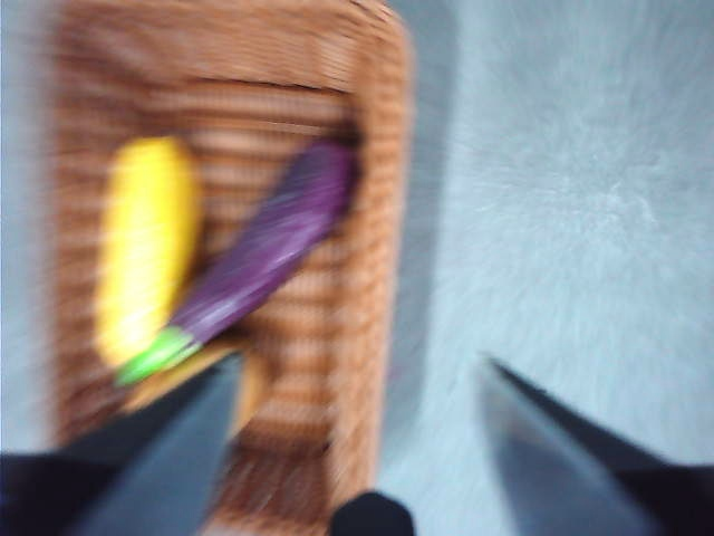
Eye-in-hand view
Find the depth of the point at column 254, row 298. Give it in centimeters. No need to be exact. 26 centimeters
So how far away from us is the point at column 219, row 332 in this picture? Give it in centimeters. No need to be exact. 26 centimeters
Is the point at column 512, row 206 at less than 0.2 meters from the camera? nope
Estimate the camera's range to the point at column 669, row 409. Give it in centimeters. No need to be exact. 30 centimeters
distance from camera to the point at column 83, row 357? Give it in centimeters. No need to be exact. 29 centimeters
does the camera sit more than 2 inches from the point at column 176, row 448 yep
